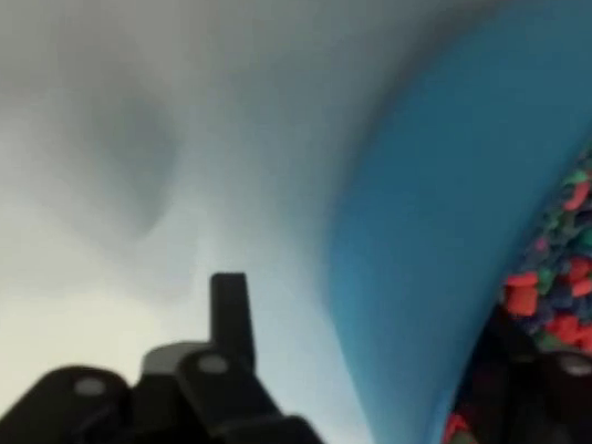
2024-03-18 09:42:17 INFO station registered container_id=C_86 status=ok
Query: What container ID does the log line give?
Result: C_86
Query: Relative to point (34, 135), how far back does point (361, 12) sit? [mm]
Result: 34
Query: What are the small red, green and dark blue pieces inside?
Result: The blue bowl
Query: How far is point (538, 299) beyond the blue bowl @ (434, 173) as seen from the camera? [mm]
Result: 49
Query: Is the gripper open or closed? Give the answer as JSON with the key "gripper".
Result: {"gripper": "open"}
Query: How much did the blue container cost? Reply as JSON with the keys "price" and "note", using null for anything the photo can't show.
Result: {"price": null, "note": "The price can't be told from the photo."}
